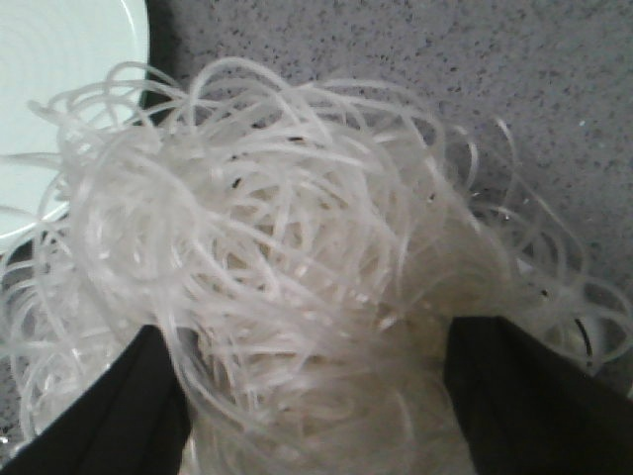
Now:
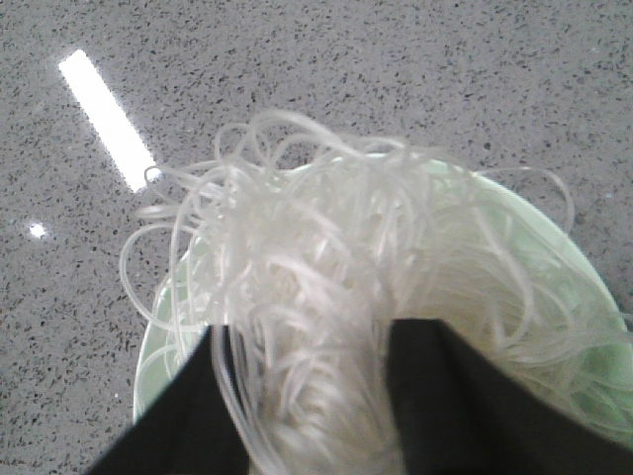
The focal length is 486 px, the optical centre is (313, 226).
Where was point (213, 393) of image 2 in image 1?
on the gripper
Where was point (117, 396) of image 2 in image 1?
out of view
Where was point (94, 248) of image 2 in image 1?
out of view
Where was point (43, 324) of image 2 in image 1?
out of view
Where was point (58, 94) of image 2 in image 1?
out of view
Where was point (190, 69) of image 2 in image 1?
out of view
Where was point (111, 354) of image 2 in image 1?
out of view
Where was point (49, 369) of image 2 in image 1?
out of view
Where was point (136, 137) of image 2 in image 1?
out of view
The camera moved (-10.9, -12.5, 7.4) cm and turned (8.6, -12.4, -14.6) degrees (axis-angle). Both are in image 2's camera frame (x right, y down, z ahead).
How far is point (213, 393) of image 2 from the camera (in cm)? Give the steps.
Match in image 1: it moves with the camera, so can't triangulate
Depth: about 9.2 cm
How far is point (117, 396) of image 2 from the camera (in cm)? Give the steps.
Match in image 1: out of view, so can't triangulate
Depth: about 21.8 cm
